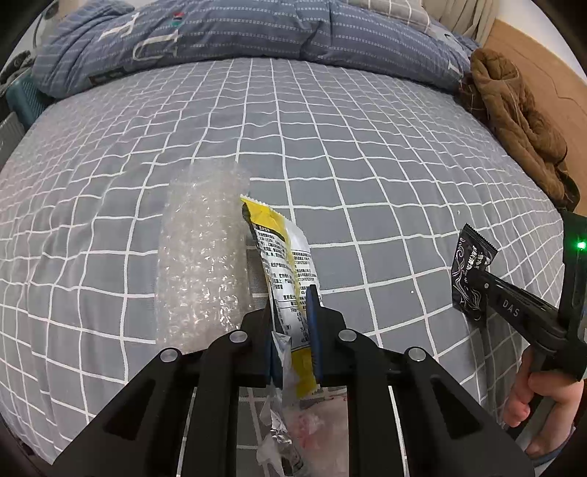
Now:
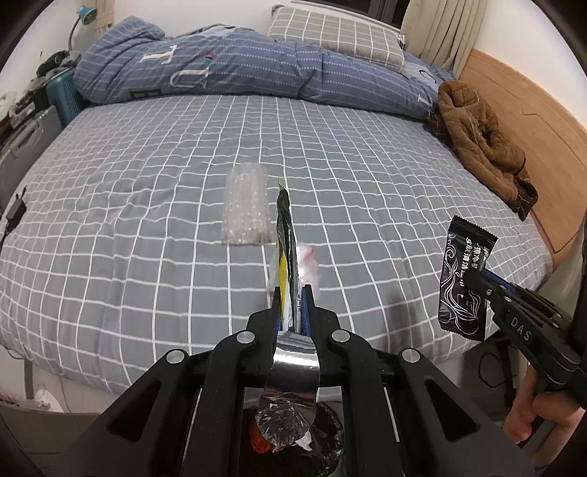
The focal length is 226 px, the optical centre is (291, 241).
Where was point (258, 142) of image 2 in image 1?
[239, 116]
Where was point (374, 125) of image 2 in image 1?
[404, 93]
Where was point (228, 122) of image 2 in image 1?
[199, 92]
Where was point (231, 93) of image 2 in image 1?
[210, 58]
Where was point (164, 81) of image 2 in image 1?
[126, 57]
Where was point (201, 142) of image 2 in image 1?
[151, 127]
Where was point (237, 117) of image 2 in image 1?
[213, 85]
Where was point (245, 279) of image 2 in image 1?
hidden
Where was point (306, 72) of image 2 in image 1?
[309, 24]
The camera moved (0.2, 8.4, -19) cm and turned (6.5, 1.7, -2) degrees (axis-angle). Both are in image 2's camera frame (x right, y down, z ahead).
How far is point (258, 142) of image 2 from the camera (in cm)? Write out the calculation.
Match in image 1: (239, 116)
Lens distortion: too large to triangulate
Estimated depth ≈ 48.4 cm
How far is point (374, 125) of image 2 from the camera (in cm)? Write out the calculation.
Match in image 1: (404, 93)
Lens distortion: too large to triangulate
Estimated depth ≈ 69.0 cm
